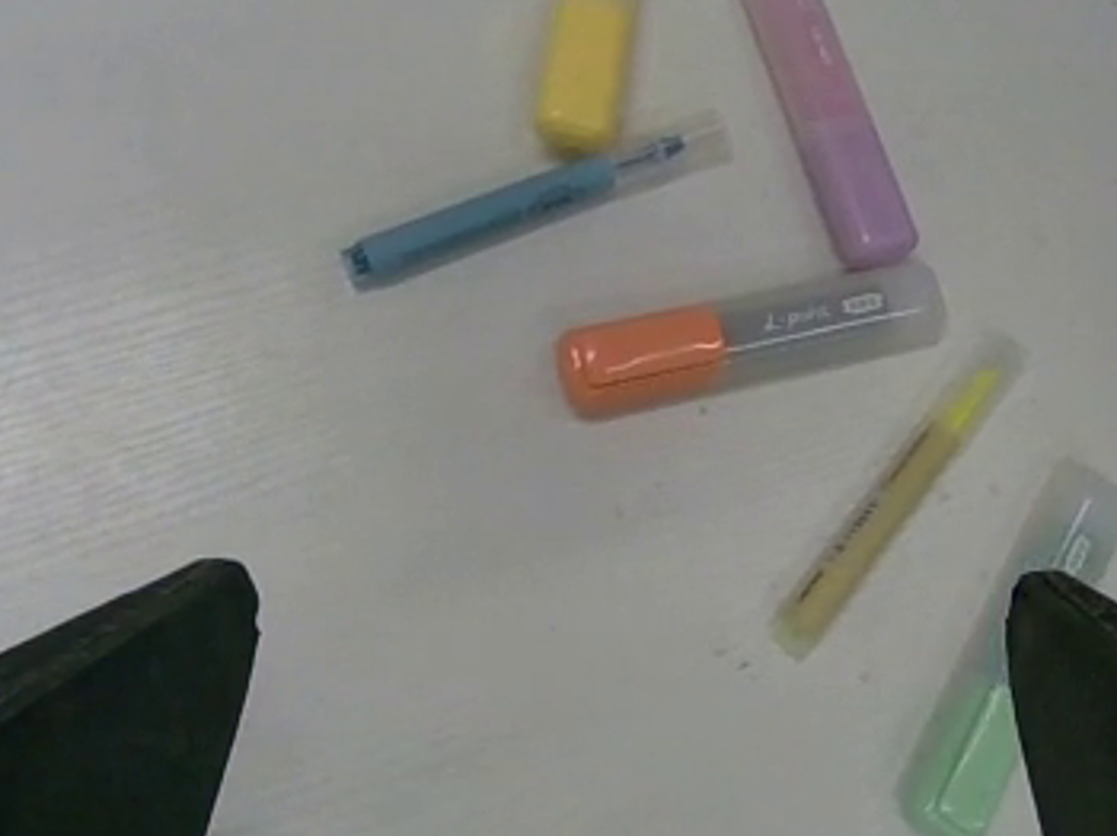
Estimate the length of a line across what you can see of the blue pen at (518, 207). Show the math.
Physical size ~ 12.1 cm
Opposite edges: (350, 270), (724, 132)
Size in pixels = sqrt((724 - 350)**2 + (270 - 132)**2) = 399 px
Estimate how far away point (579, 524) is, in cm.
34.3
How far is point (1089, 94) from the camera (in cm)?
41.7
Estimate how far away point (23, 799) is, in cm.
9.8
